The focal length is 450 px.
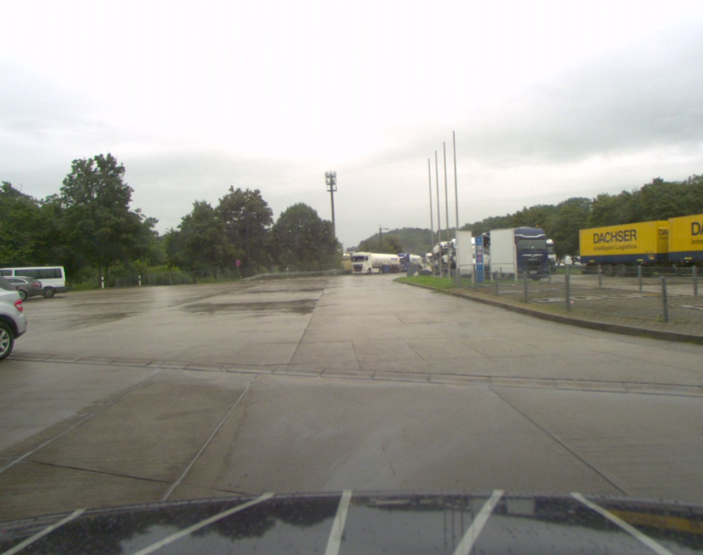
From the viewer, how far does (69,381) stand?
6905 millimetres

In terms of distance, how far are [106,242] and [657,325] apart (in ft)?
146

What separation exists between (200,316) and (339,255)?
5876 cm

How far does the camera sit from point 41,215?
42254 mm

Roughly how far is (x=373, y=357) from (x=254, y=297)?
16814 mm

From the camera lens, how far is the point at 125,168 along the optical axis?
4463cm

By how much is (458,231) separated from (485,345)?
21.2 m

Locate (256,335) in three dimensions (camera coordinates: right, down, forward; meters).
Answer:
(-2.26, 1.38, 10.61)

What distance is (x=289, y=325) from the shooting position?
480 inches

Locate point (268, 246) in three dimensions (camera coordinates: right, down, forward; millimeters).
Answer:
(-11203, -4123, 60099)

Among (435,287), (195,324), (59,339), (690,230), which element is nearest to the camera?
(59,339)

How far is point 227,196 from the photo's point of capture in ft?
209

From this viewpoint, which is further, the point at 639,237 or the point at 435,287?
the point at 639,237

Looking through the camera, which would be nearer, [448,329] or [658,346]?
[658,346]

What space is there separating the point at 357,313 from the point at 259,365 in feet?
24.5

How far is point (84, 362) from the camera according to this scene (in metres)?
8.11

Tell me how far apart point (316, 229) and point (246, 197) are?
10777 millimetres

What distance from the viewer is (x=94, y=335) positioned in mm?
11456

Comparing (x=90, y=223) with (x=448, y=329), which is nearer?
(x=448, y=329)

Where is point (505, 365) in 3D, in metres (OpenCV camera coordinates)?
(2.41, 1.37, 7.03)

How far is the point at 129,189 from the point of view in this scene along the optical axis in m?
43.7

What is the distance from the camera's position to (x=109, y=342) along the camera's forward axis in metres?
10.2

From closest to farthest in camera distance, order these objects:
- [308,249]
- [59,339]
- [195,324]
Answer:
[59,339], [195,324], [308,249]
